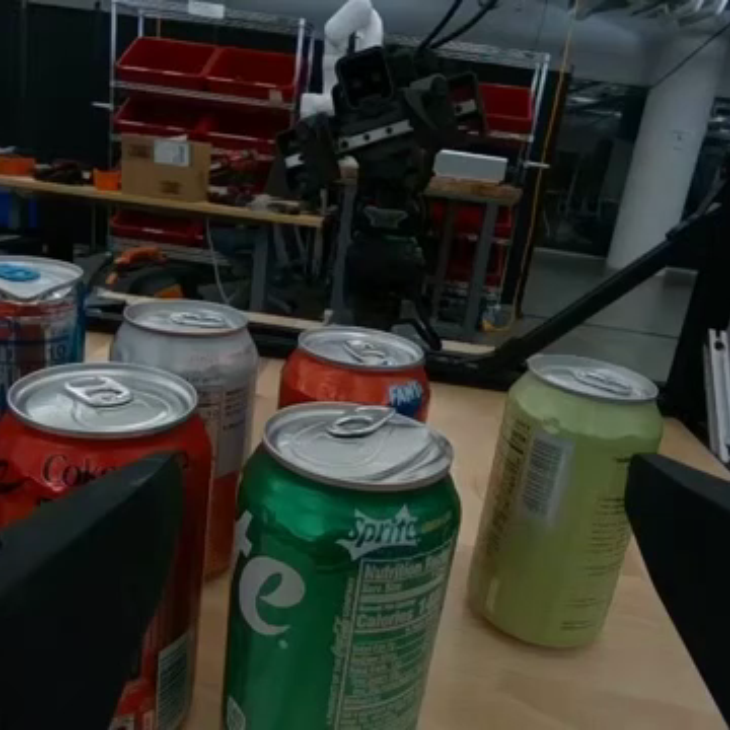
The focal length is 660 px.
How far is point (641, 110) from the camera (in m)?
4.187
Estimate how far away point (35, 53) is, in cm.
352.9
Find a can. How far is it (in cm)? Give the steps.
Position in the image: (404, 509)
Opposite edges: (237, 561), (447, 580)
Apparent size = √((447 − 237)² + (580 − 561)²) = 211 px
Actual size ≈ 6.1 cm
Depth = focal length × actual size / apparent size = 660 × 6.1 / 211 = 19.1 cm
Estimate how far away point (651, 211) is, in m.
4.205
